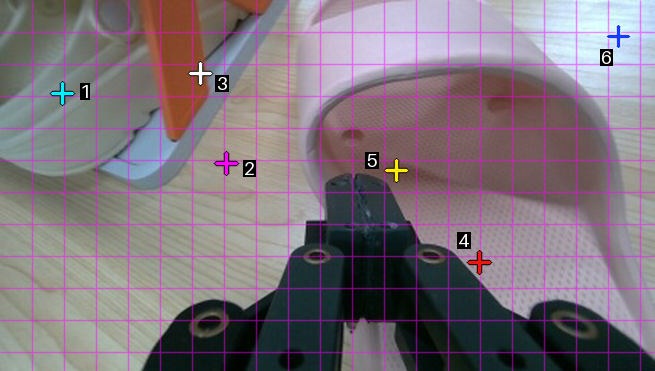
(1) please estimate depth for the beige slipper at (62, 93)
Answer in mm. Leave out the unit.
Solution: 173
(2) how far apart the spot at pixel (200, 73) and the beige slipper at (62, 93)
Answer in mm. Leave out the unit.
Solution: 70
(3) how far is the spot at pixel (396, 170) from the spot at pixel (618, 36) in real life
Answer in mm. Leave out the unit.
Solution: 129
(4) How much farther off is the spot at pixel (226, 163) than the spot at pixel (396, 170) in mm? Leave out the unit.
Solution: 30
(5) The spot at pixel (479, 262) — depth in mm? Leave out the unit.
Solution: 123
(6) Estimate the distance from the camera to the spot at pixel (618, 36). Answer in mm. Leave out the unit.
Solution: 166
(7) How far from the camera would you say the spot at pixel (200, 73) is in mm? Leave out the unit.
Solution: 198
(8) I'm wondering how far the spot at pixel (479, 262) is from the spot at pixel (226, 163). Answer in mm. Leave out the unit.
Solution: 143
